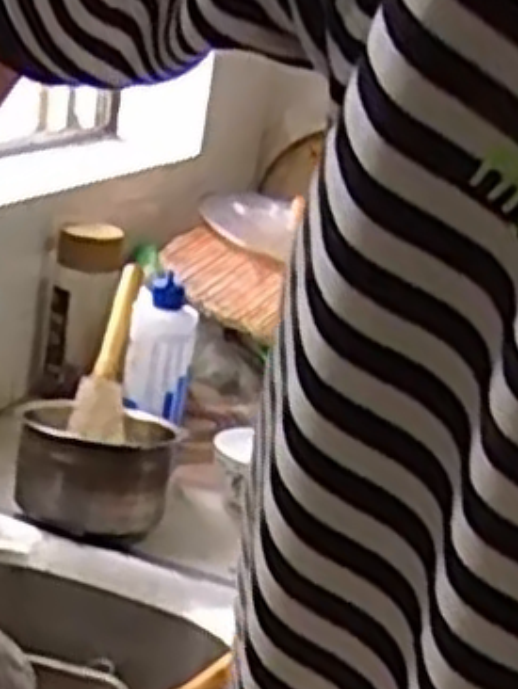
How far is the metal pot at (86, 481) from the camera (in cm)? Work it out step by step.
Endpoints: (15, 456), (170, 483)
Physical size: about 14.3 cm
Size in pixels = sqrt((170 - 15)^2 + (483 - 456)^2) = 157 px
Focal length: about 1220 px
Distance = focal length * physical size / size in pixels = 1220 * 14.3 / 157 = 111.1 cm
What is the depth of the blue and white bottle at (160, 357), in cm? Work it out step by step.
Endpoints: (172, 271), (148, 414)
Physical size: about 13.9 cm
Size in pixels = sqrt((172 - 148)^2 + (414 - 271)^2) = 145 px
Distance = focal length * physical size / size in pixels = 1220 * 13.9 / 145 = 117.0 cm
